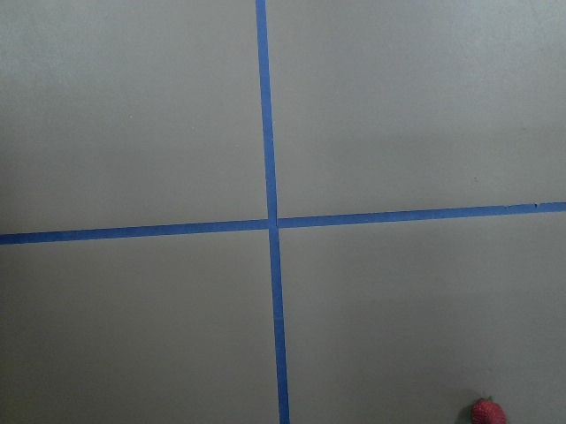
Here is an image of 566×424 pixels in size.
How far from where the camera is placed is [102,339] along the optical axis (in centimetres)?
40.6

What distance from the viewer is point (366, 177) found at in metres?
0.413

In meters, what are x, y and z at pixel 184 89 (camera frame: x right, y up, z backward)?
(-0.100, 0.126, -0.414)

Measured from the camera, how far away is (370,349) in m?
0.409

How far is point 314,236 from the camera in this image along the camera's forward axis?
41.1 centimetres

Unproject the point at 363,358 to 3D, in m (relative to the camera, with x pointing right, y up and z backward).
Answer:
(0.080, -0.143, -0.408)

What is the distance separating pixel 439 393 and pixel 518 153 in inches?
10.03

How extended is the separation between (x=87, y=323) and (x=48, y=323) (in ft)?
0.126

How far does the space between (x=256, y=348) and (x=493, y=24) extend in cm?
40.7

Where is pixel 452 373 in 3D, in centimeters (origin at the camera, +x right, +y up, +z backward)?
(16.8, -15.8, -40.9)

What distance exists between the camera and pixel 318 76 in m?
0.416

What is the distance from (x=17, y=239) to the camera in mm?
407

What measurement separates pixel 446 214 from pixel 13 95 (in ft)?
1.478

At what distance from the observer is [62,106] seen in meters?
0.412

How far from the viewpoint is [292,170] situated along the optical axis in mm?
413

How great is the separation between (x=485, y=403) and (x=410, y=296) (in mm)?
120

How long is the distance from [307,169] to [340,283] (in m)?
0.119

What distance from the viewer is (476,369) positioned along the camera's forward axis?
1.343 ft
